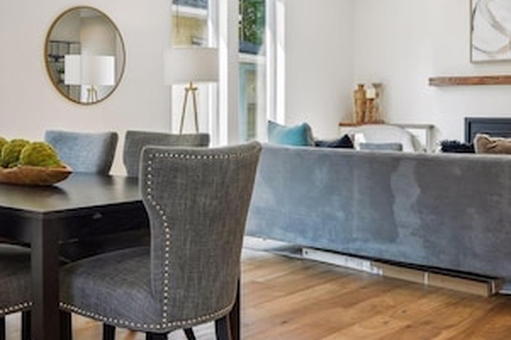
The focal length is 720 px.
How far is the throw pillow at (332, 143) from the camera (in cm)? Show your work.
Edge pixels: (314, 141), (354, 142)
Physical size: about 25.5 cm
Size in the image = sqrt((354 - 314)^2 + (142 - 141)^2) = 40 px
Depth = focal length * physical size / size in the image = 720 * 25.5 / 40 = 459.0 cm
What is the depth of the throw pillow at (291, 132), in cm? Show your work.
Edge pixels: (267, 134), (313, 136)
Physical size: about 31.5 cm
Size in the image = sqrt((313 - 267)^2 + (136 - 134)^2) = 46 px
Depth = focal length * physical size / size in the image = 720 * 31.5 / 46 = 493.0 cm
